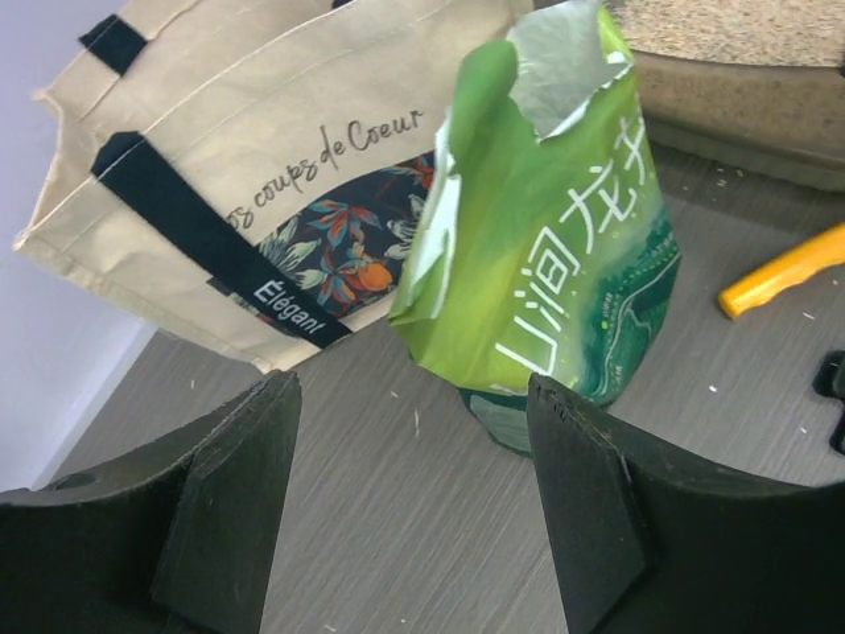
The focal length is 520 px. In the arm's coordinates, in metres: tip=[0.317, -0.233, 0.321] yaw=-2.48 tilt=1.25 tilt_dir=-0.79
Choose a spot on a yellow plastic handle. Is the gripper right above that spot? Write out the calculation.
Yellow plastic handle: pixel (823, 251)
Spot straight below the gripper: (548, 464)
Offset right in the image ≈ 0.210 m
Offset up in the image ≈ 0.136 m
Image right, in the arm's axes = (cos(yaw), sin(yaw)) = (cos(-2.48), sin(-2.48)) = (-0.789, -0.614)
Image up, in the arm's axes = (-sin(yaw), cos(yaw)) = (0.614, -0.789)
Move = offset right × image right + offset up × image up = 0.210 × (-0.789, -0.614) + 0.136 × (0.614, -0.789) = (-0.082, -0.236) m
Goal = tip + move = (0.317, -0.233) + (-0.082, -0.236) = (0.235, -0.469) m
Distance to move = √((-0.082)² + (-0.236)²) = 0.250 m
Lined up (within 0.02 m)? 0.250 ≥ 0.02, so no
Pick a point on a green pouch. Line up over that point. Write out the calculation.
Green pouch: pixel (541, 267)
Spot straight below the gripper: (548, 464)
Offset right in the image ≈ 0.028 m
Offset up in the image ≈ 0.082 m
Image right, in the arm's axes = (cos(yaw), sin(yaw)) = (cos(-2.48), sin(-2.48)) = (-0.789, -0.614)
Image up, in the arm's axes = (-sin(yaw), cos(yaw)) = (0.614, -0.789)
Move = offset right × image right + offset up × image up = 0.028 × (-0.789, -0.614) + 0.082 × (0.614, -0.789) = (0.028, -0.082) m
Goal = tip + move = (0.317, -0.233) + (0.028, -0.082) = (0.345, -0.315) m
Distance to move = √(0.028² + (-0.082)²) = 0.087 m
Lined up to begin with (within 0.02 m)? 0.087 ≥ 0.02, so no
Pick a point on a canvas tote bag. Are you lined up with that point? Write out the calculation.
Canvas tote bag: pixel (225, 221)
Spot straight below the gripper: (548, 464)
Offset right in the image ≈ -0.181 m
Offset up in the image ≈ 0.153 m
Image right, in the arm's axes = (cos(yaw), sin(yaw)) = (cos(-2.48), sin(-2.48)) = (-0.789, -0.614)
Image up, in the arm's axes = (-sin(yaw), cos(yaw)) = (0.614, -0.789)
Move = offset right × image right + offset up × image up = -0.181 × (-0.789, -0.614) + 0.153 × (0.614, -0.789) = (0.237, -0.010) m
Goal = tip + move = (0.317, -0.233) + (0.237, -0.010) = (0.554, -0.243) m
Distance to move = √(0.237² + (-0.010)²) = 0.237 m
Lined up (within 0.02 m)? 0.237 ≥ 0.02, so no
